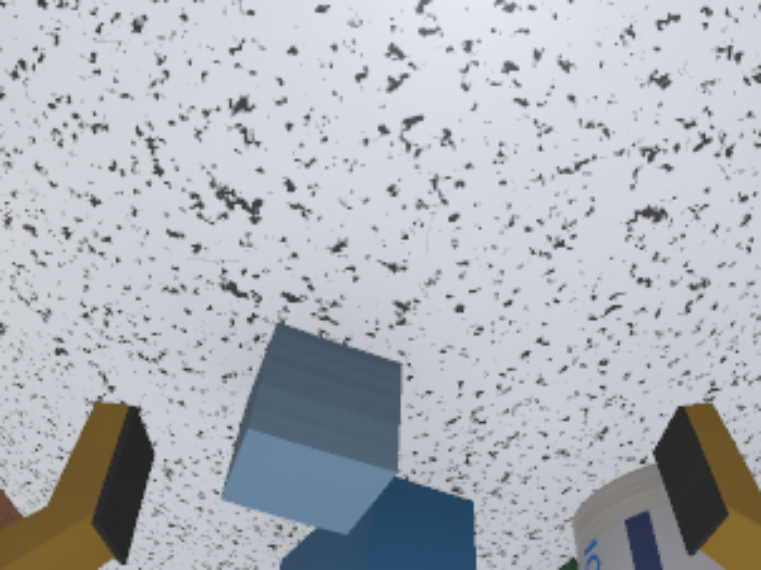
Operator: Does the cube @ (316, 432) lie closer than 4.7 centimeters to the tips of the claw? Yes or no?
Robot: Yes
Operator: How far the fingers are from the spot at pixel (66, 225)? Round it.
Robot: It measures 9 centimeters.
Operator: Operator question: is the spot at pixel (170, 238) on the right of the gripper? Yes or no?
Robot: No
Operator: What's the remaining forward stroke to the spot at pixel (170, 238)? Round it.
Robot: 3 centimeters from the fingertips.
